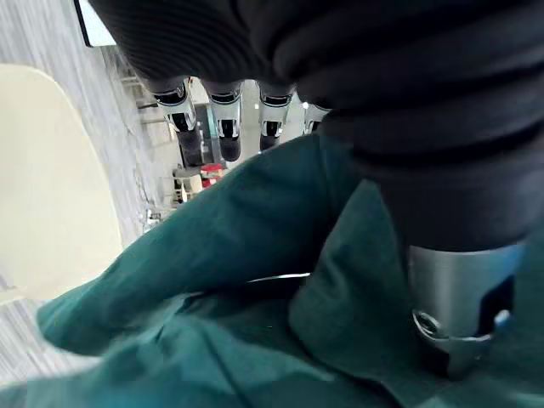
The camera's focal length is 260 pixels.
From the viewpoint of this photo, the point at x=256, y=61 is 8.0 cm away.
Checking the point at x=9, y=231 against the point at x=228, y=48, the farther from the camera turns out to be the point at x=9, y=231.
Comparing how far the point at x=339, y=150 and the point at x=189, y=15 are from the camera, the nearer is the point at x=189, y=15.
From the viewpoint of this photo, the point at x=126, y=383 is 7.7 cm away.
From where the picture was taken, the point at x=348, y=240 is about 8.3 cm away.
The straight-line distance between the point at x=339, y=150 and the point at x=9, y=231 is 51.4 cm.
